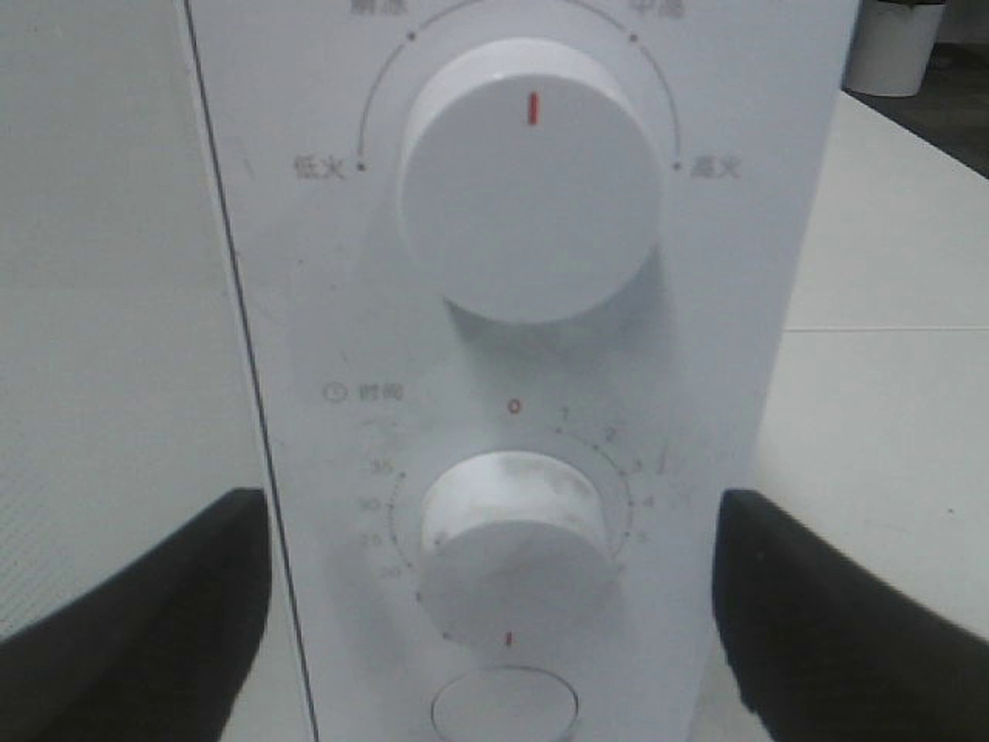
Input: In this picture, how far from the camera is the round door button?
Output: Close to 18.9cm.
Input: Find the distance between the power knob and the camera.
Output: 10.3cm or so.
Input: Sideways distance, fingertips to the power knob?
Output: Roughly 0.4cm right for the power knob.
Input: which way in the cam pic up or down so the jaws face the power knob
Output: It has to go up to point at the power knob.
Input: what's the in-plane offset to the round door button from the tool tip's line
Output: The move is 0.4cm right and 7.8cm down.
